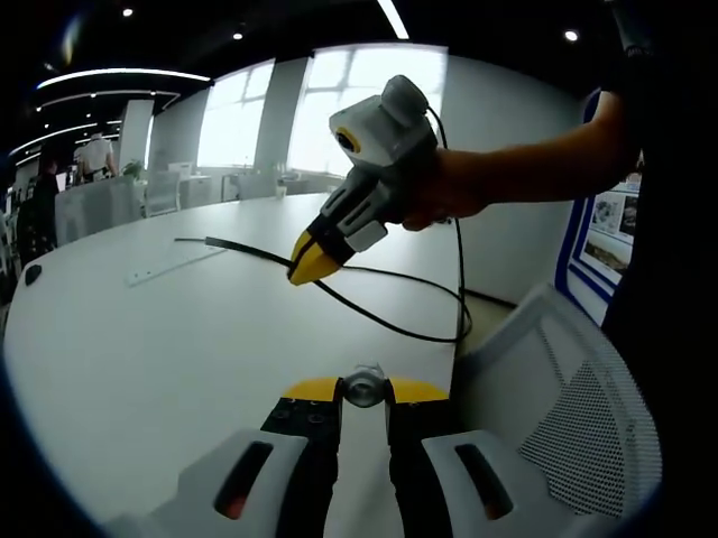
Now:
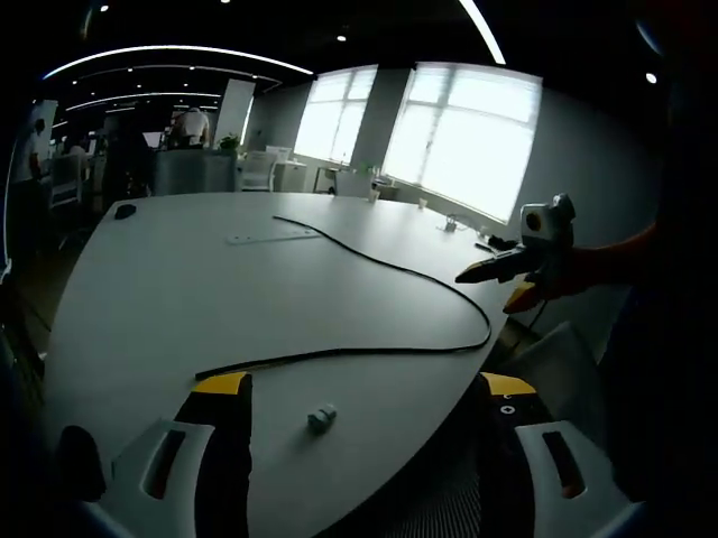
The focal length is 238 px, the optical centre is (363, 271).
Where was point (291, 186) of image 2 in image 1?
[197, 202]
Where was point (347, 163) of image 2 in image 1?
[250, 165]
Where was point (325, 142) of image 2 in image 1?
[228, 149]
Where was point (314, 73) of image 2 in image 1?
[211, 78]
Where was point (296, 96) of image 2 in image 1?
[195, 107]
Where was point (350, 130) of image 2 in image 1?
[250, 130]
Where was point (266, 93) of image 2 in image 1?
[165, 109]
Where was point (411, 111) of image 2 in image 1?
[310, 99]
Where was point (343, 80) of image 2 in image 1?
[240, 80]
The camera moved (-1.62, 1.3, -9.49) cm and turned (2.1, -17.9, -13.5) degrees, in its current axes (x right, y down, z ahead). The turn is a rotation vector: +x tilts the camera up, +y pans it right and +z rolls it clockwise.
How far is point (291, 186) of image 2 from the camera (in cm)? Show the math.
Match in image 1: (197, 202)
Lens distortion: too large to triangulate
Depth by eye ≈ 358.8 cm
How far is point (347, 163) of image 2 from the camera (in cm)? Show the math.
Match in image 1: (250, 165)
Lens distortion: too large to triangulate
Depth by eye ≈ 367.4 cm
